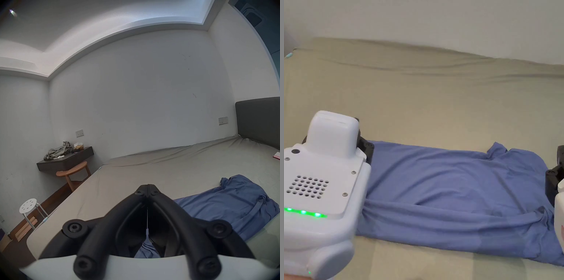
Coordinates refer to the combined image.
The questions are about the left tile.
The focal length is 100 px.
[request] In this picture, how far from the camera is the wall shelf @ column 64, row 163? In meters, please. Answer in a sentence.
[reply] The depth is 1.00 meters.
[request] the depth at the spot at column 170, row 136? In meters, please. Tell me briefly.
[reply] Approximately 1.31 meters.
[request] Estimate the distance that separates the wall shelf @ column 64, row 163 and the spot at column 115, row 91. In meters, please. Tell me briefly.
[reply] Around 1.12 meters.
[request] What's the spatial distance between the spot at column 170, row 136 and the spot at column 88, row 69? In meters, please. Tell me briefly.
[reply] Just about 1.67 meters.
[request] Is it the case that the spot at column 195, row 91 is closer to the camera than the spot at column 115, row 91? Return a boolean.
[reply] true
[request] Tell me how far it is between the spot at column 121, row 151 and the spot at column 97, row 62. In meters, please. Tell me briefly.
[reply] Around 1.47 meters, point to point.
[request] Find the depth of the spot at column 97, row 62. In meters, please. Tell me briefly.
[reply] 1.26 meters.
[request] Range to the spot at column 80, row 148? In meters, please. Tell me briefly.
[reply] Depth: 1.37 meters.
